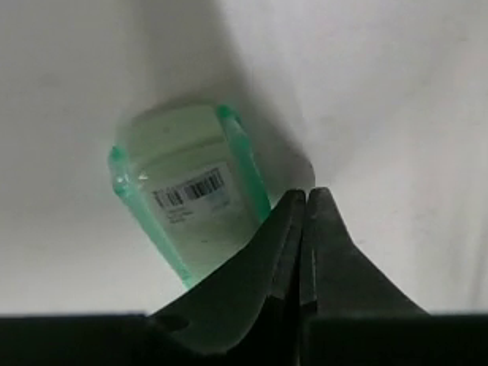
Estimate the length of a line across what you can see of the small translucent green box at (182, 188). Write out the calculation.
Actual size ~ 2.6 cm
Endpoints: (138, 221), (248, 141)
Apparent size = sqrt((248 - 138)**2 + (221 - 141)**2) = 136 px
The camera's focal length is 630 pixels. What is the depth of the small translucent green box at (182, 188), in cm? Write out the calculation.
Depth = focal length * actual size / apparent size = 630 * 2.6 / 136 = 12.0 cm
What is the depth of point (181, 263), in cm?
12.9
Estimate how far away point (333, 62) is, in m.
0.128
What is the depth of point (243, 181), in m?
0.124
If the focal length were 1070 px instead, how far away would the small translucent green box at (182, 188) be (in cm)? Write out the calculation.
Depth = focal length * actual size / apparent size = 1070 * 2.6 / 136 = 20.5 cm
